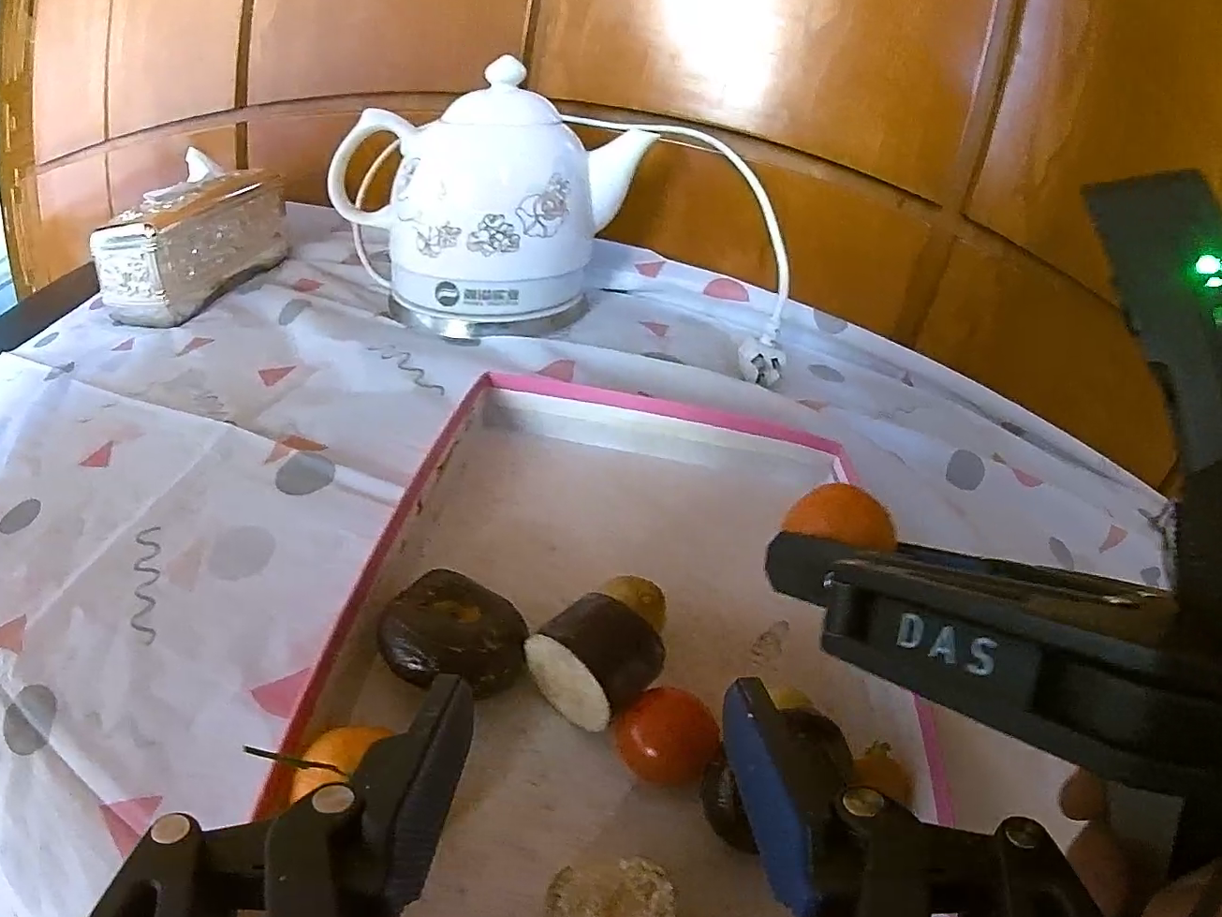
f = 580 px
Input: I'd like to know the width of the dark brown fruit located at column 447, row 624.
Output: ~44 mm
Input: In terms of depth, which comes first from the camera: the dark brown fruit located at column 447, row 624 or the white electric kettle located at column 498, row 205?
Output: the dark brown fruit
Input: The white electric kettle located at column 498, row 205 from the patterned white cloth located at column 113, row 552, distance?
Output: ~290 mm
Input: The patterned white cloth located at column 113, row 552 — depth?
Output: ~194 mm
